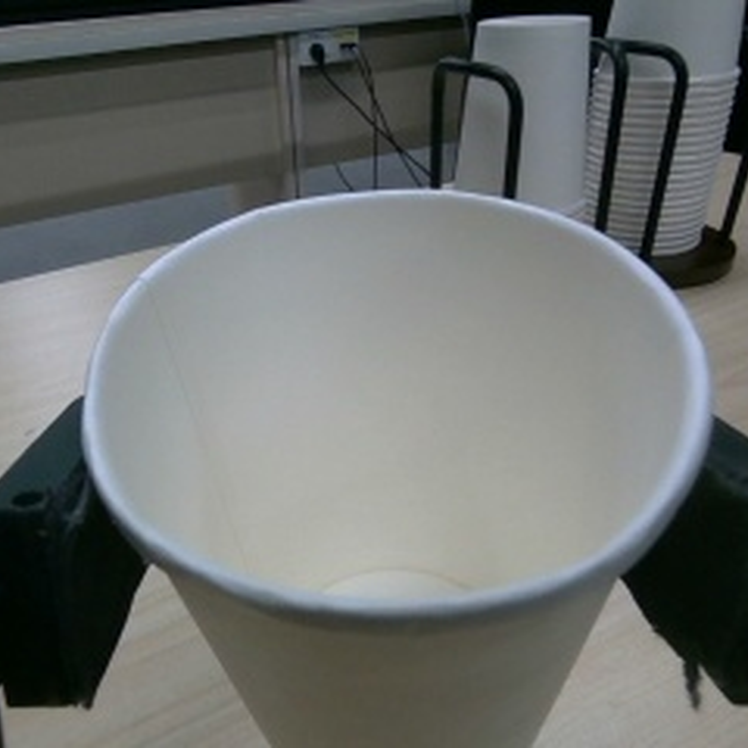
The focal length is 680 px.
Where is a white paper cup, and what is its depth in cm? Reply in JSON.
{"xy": [397, 416], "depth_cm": 11.4}
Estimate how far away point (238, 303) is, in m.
0.094
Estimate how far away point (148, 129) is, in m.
1.587
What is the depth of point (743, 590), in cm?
6.8
